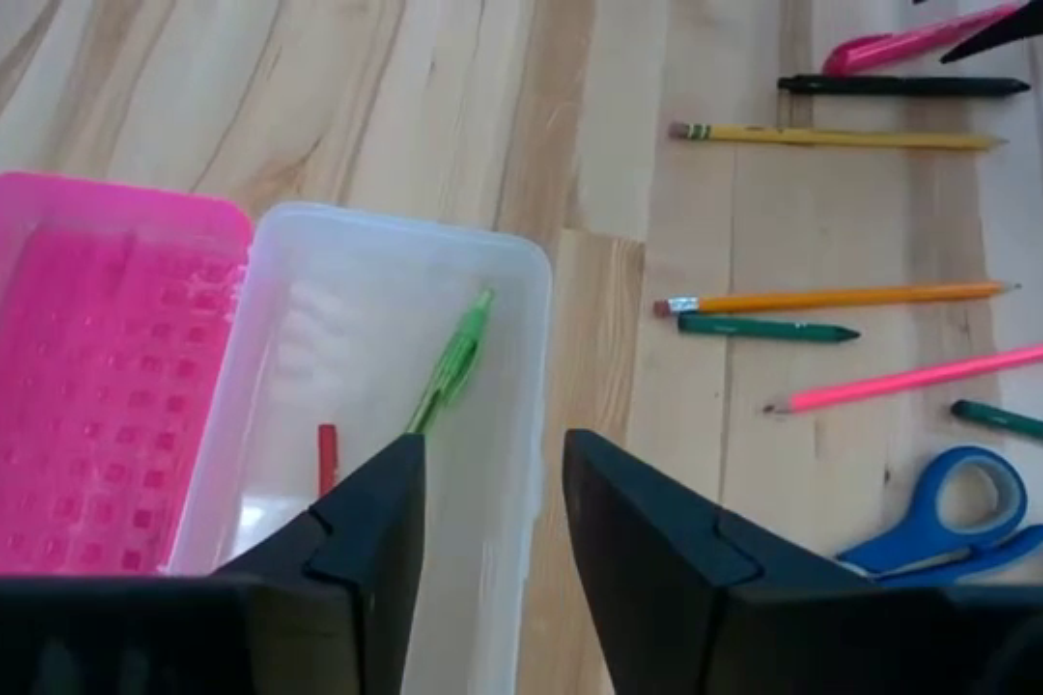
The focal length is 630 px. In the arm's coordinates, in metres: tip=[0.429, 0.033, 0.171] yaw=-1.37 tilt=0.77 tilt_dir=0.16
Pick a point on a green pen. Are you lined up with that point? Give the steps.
Green pen: pixel (454, 361)
Going straight down, the gripper lands at: (449, 560)
Gap right in the image ≈ 0.002 m
Gap up in the image ≈ 0.085 m
Image right, in the arm's axes = (cos(yaw), sin(yaw)) = (cos(-1.37), sin(-1.37)) = (0.199, -0.980)
Image up, in the arm's axes = (-sin(yaw), cos(yaw)) = (0.980, 0.199)
Move = gap right * image right + gap up * image up = 0.002 * (0.199, -0.980) + 0.085 * (0.980, 0.199) = (0.084, 0.015) m
Target = tip + move = (0.429, 0.033) + (0.084, 0.015) = (0.513, 0.048) m
Distance to move = sqrt(0.084^2 + 0.015^2) = 0.085 m
Lined up (within 0.02 m)? 0.085 >= 0.02, so no
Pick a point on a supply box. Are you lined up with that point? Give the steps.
Supply box: pixel (495, 273)
Going straight down, the gripper lands at: (449, 560)
Gap right in the image ≈ 0.021 m
Gap up in the image ≈ 0.130 m
Image right, in the arm's axes = (cos(yaw), sin(yaw)) = (cos(-1.37), sin(-1.37)) = (0.199, -0.980)
Image up, in the arm's axes = (-sin(yaw), cos(yaw)) = (0.980, 0.199)
Move = gap right * image right + gap up * image up = 0.021 * (0.199, -0.980) + 0.130 * (0.980, 0.199) = (0.132, 0.005) m
Target = tip + move = (0.429, 0.033) + (0.132, 0.005) = (0.561, 0.038) m
Distance to move = sqrt(0.132^2 + 0.005^2) = 0.132 m
Lined up (within 0.02 m)? 0.132 >= 0.02, so no
